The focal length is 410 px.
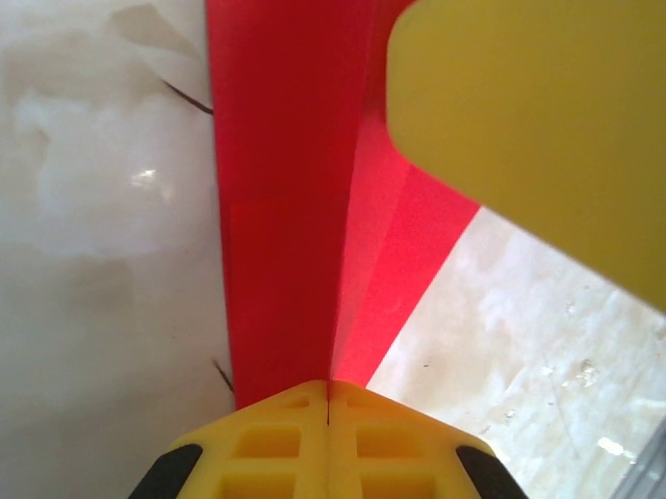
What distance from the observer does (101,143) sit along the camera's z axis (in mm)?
74

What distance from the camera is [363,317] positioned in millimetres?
115

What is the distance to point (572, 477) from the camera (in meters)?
0.206

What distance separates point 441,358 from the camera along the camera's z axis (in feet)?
0.446

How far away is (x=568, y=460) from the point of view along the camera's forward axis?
20.1cm

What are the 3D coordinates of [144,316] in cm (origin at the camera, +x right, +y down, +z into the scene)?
(-3.7, 1.3, 8.2)

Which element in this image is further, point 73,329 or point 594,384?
point 594,384

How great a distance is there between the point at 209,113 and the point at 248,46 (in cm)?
1.6

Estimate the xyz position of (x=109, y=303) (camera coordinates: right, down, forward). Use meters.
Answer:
(-0.042, 0.010, 0.079)

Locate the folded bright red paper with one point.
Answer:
(281, 208)

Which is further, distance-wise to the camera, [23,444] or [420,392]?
[420,392]

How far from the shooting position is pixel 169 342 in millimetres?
86

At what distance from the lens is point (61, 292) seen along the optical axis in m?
0.074

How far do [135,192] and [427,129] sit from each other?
0.057m

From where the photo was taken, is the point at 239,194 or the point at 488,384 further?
the point at 488,384

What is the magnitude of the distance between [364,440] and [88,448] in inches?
2.15

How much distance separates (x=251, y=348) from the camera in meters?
0.092

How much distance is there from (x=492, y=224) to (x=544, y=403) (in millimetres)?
94
